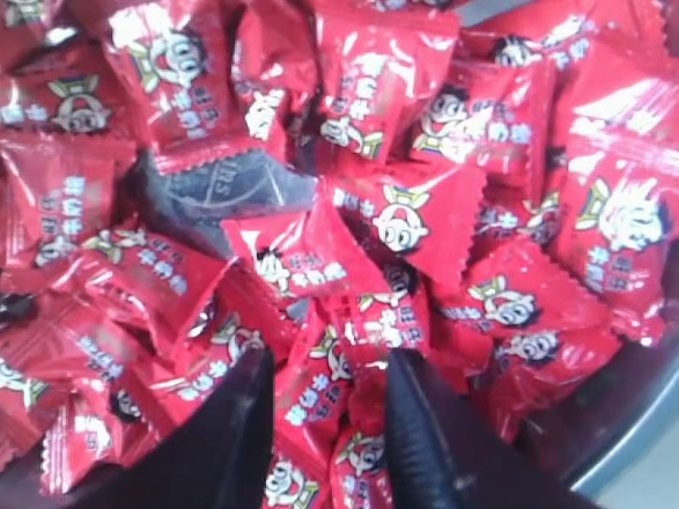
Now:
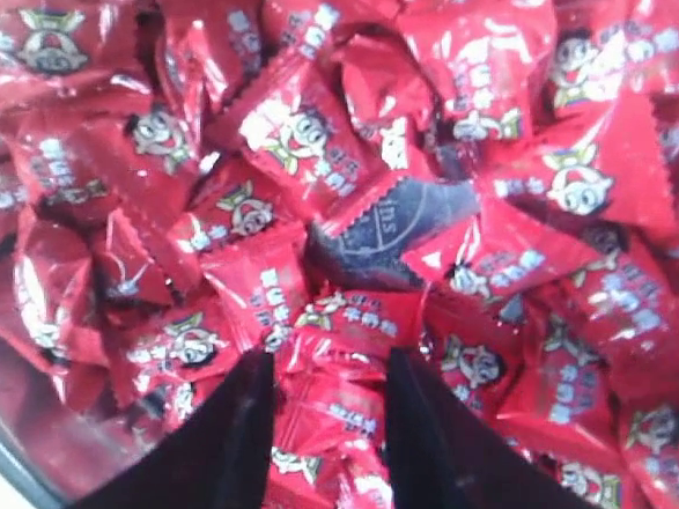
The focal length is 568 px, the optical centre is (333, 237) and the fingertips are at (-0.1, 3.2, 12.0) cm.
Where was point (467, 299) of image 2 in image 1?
[264, 285]
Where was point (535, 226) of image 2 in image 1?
[351, 244]
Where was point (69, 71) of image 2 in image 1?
out of view
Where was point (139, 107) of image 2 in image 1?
out of view
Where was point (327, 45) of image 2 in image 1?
out of view
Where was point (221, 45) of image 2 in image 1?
out of view
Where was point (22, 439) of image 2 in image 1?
out of view
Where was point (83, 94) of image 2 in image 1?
out of view
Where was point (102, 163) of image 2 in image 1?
out of view
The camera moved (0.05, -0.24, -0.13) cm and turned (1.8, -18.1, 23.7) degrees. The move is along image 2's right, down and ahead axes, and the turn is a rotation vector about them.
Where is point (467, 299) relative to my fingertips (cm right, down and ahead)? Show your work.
Same point in image 1: (264, 285)
Lens distortion: small, but the parallax is too slight for a reliable depth
Depth by eye ≈ 14.3 cm
Right of the camera = (x − centre x) × depth ÷ focal length = (467 − 333) × 14.3 ÷ 568 = 3.4 cm
Down from the camera = (y − centre y) × depth ÷ focal length = (299 − 237) × 14.3 ÷ 568 = 1.6 cm
Offset = (right, down, depth) − fingertips = (3.4, 1.6, 14.3) − (-0.1, 3.2, 12.0) = (3.5, -1.6, 2.3) cm
Is that point where the fingertips would close? no
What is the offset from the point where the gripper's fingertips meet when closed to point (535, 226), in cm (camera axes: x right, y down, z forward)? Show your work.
Same point in image 1: (351, 244)
Lens distortion: small, but the parallax is too slight for a reliable depth
Depth by eye ≈ 12.3 cm
Right of the camera = (x − centre x) × depth ÷ focal length = (535 − 333) × 12.3 ÷ 568 = 4.4 cm
Down from the camera = (y − centre y) × depth ÷ focal length = (226 − 237) × 12.3 ÷ 568 = -0.2 cm
Offset = (right, down, depth) − fingertips = (4.4, -0.2, 12.3) − (-0.1, 3.2, 12.0) = (4.5, -3.4, 0.3) cm
Is that point where the fingertips would close? no
